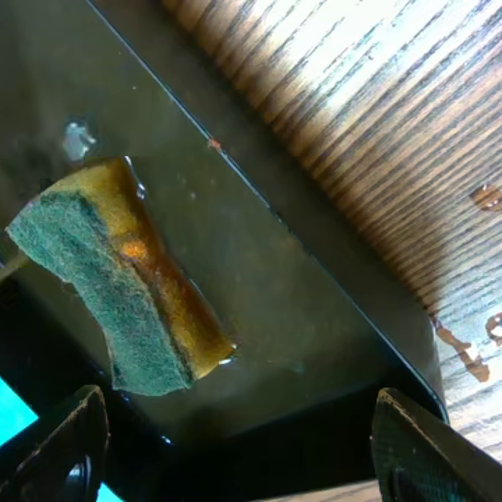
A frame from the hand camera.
Distance of the black tray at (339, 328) from the gripper fingertips, in centimetres? -> 8.3
How close are the fingertips to the green-and-yellow sponge, distance-wise, in centimetres? -> 8.9
